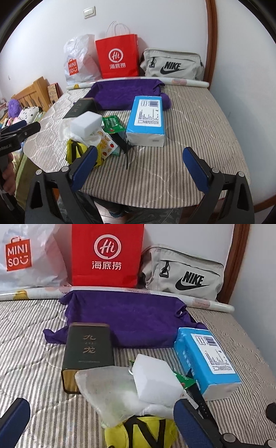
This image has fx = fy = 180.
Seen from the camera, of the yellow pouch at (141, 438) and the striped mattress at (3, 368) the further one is the striped mattress.
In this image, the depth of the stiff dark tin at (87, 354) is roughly 26.3cm.
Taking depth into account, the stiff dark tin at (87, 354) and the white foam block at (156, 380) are 11.7cm apart.
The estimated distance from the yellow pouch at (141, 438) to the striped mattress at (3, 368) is 28.4cm.
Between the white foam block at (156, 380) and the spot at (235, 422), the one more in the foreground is the white foam block at (156, 380).
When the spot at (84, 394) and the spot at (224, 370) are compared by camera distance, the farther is the spot at (224, 370).
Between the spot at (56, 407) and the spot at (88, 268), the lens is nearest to the spot at (56, 407).
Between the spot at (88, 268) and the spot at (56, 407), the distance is 45.8cm.
